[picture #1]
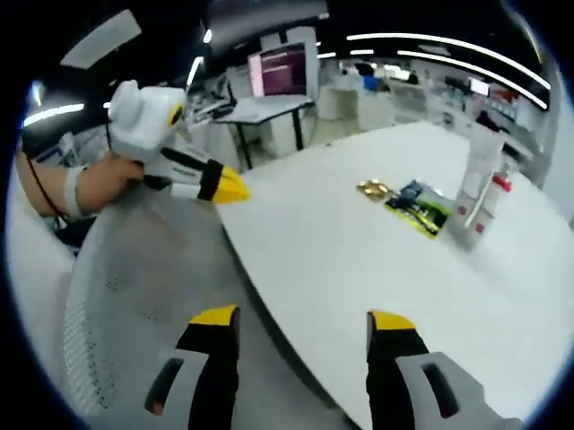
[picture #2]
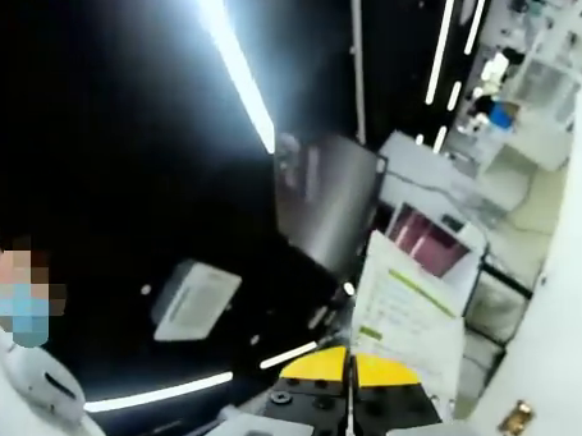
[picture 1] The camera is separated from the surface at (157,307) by 8.2 in.
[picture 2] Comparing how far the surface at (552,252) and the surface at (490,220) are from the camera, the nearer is the surface at (552,252).
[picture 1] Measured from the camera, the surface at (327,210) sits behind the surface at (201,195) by 5.9 in.
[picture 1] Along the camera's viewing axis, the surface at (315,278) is 9.4 in out.
